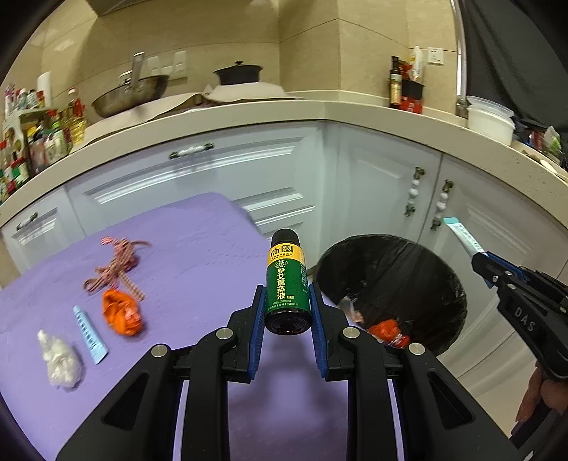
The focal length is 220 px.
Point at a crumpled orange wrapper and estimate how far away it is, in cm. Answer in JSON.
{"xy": [123, 312], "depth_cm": 15.9}
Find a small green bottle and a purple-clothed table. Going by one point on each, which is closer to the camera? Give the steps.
Small green bottle: pixel (287, 280), depth ≈ 11.1 cm
Purple-clothed table: pixel (199, 248), depth ≈ 27.7 cm
Depths: 11.1 < 27.7
Closer to the camera: small green bottle
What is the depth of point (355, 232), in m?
0.683
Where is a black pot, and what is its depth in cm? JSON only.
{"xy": [238, 73], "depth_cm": 61.6}
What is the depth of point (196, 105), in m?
0.515
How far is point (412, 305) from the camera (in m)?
0.386
